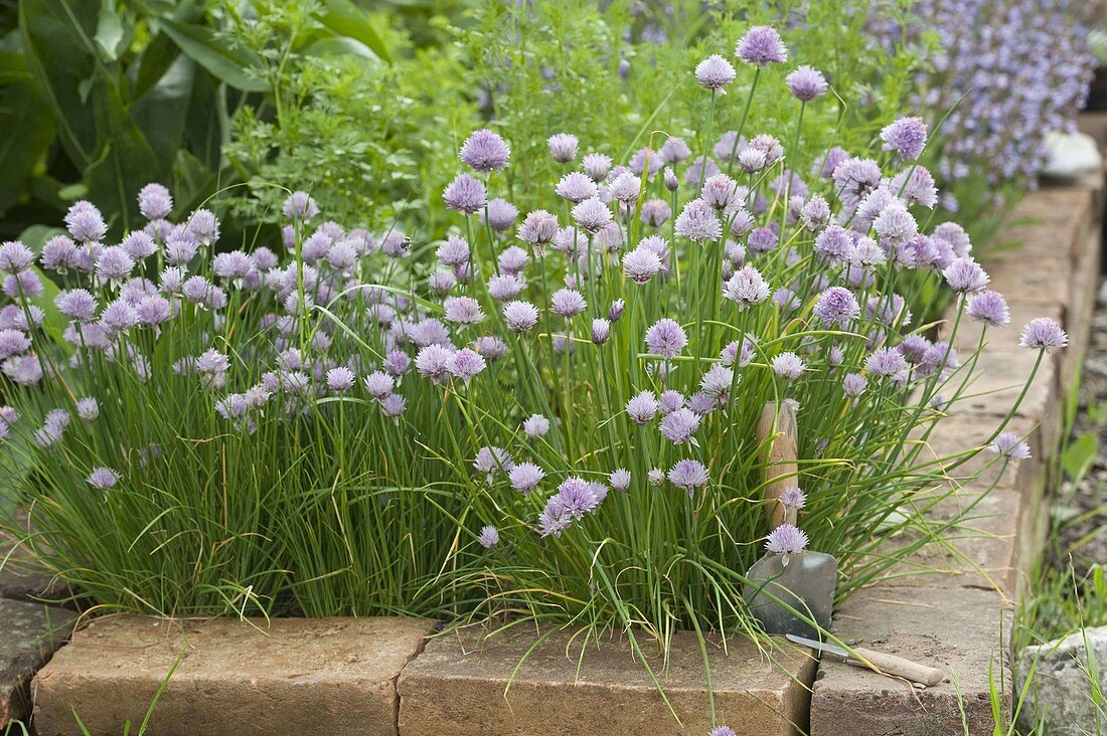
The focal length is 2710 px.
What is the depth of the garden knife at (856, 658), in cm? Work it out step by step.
Edge pixels: (788, 634), (941, 682)
True size across the view: about 9.7 cm
Size in the image = sqrt((941 - 788)^2 + (682 - 634)^2) = 160 px
Depth = focal length * true size / size in the image = 2710 * 9.7 / 160 = 164.3 cm
